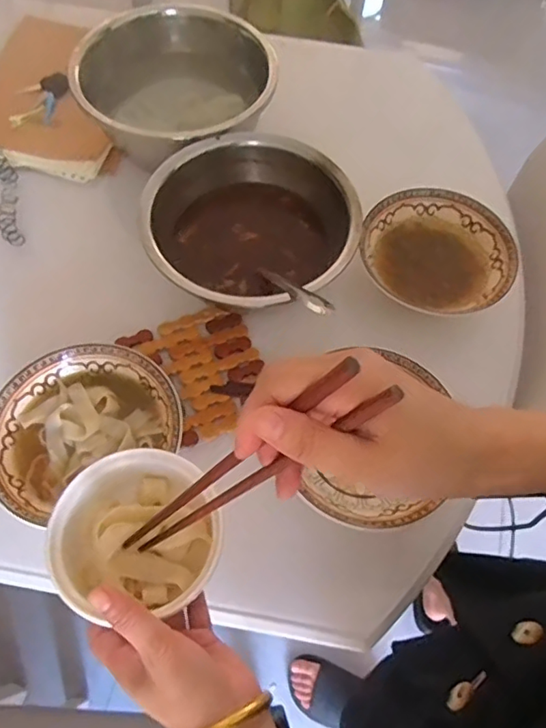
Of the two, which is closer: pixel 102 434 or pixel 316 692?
pixel 102 434

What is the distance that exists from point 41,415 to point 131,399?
0.087m

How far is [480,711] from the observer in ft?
1.124

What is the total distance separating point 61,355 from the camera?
546 mm

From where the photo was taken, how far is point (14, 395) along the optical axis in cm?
52.6

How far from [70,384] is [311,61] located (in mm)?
657

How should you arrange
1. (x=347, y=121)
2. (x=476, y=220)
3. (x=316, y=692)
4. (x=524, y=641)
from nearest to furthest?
(x=524, y=641) → (x=476, y=220) → (x=347, y=121) → (x=316, y=692)

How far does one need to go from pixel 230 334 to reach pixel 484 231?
0.329 meters

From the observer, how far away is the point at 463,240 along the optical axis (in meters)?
0.661

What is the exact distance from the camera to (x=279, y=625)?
0.490m

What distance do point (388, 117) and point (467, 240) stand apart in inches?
11.82

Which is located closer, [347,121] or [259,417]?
[259,417]

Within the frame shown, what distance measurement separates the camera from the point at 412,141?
2.745 feet

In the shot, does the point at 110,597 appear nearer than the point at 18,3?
Yes

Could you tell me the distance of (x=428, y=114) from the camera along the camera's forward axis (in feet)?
2.603

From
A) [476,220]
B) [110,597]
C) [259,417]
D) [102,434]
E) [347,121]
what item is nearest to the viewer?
[259,417]

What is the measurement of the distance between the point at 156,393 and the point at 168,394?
20 millimetres

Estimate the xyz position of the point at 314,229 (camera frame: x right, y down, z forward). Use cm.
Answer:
(5.1, -16.4, 66.0)

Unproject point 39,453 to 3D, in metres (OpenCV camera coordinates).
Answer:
(-0.226, 0.086, 0.524)

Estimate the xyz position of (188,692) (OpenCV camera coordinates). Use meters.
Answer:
(-0.049, 0.192, 0.317)

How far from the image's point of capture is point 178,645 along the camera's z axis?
0.331 metres

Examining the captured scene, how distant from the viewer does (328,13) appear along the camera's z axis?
3.783 ft

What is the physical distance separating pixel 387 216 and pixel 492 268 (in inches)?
5.42
